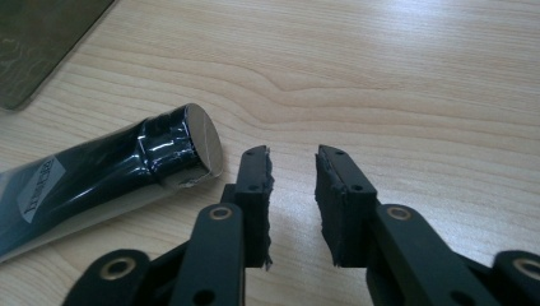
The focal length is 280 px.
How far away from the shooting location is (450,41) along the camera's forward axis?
168 millimetres

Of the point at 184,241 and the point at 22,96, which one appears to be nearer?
the point at 184,241

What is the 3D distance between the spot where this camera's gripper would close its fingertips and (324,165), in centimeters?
2.5

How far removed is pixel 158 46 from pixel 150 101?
0.053 m

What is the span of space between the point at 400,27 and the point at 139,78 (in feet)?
0.595

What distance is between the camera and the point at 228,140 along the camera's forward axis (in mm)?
160

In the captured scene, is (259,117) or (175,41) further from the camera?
(175,41)

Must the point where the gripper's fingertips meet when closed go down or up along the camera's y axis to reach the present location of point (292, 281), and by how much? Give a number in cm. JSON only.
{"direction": "down", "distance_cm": 5.0}

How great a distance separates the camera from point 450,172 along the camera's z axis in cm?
13.3

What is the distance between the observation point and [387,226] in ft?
0.215

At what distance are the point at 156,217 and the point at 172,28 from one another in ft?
0.494

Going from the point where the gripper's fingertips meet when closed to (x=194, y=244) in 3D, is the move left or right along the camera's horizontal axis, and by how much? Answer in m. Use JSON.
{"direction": "left", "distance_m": 0.025}

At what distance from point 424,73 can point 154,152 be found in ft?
0.504

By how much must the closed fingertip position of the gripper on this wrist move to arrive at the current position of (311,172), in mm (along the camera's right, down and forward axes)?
(13, 4, 31)

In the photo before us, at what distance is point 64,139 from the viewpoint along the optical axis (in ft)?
0.596

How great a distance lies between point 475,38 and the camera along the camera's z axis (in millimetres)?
166

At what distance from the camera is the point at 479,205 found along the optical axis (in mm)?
124

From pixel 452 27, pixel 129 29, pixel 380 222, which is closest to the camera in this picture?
pixel 380 222

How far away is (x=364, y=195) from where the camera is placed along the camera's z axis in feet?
0.238

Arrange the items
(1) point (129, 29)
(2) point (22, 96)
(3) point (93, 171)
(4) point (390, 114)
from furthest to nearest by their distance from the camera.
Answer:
(1) point (129, 29), (2) point (22, 96), (4) point (390, 114), (3) point (93, 171)

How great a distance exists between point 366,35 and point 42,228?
8.33 inches

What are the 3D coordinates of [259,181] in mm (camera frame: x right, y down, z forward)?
(-3, 8, 78)

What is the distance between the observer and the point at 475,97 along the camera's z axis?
148mm

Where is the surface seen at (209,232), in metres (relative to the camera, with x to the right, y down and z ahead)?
(-0.014, 0.018, 0.063)

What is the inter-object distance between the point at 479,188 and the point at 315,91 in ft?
0.316

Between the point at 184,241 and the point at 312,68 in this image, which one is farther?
the point at 312,68

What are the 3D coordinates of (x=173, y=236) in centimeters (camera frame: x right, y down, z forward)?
(-4.8, 4.2, 14.0)
